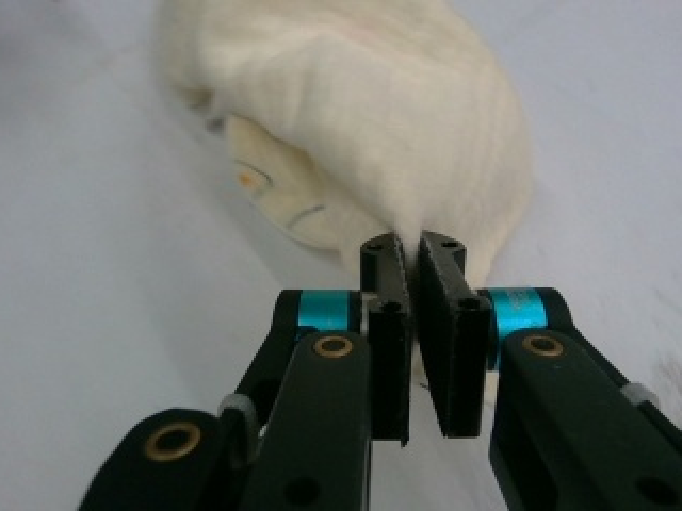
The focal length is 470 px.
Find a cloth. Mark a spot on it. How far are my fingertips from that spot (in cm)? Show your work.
Where the fingertips would meet: pixel (396, 282), depth: about 11.2 cm
Cloth: pixel (359, 92), depth: about 15.5 cm
Ahead = object depth - fingertip depth = 15.5 - 11.2 = 4.3 cm
Right of the fingertips: about -0.9 cm
Down from the fingertips: about -6.1 cm
Straight-line distance = sqrt(ahead^2 + right^2 + down^2) = sqrt(4.3^2 + (-0.9)^2 + (-6.1)^2) = 7.5 cm
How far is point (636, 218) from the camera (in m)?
0.181
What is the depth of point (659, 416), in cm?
6.1
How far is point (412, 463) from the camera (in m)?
0.143
